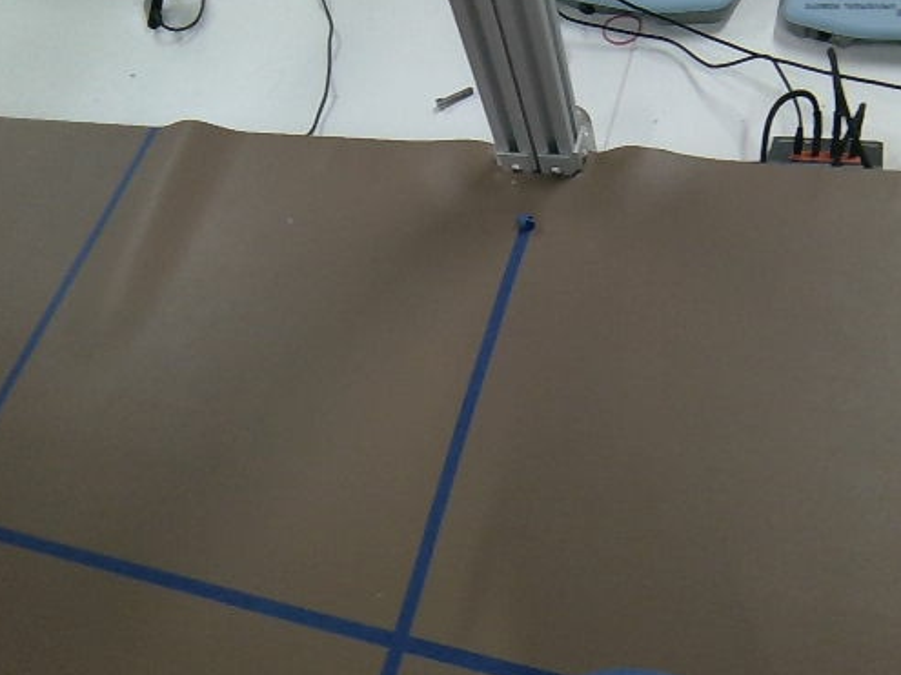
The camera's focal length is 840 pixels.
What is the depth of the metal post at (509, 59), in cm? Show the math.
Real span ≈ 6.7 cm
Edge pixels: (472, 71), (563, 43)
Apparent span = sqrt((563 - 472)^2 + (71 - 43)^2) = 95 px
Depth = focal length * real span / apparent span = 840 * 6.7 / 95 = 59.2 cm
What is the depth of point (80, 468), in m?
0.64
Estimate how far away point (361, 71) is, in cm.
95.4
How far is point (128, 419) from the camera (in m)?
0.66
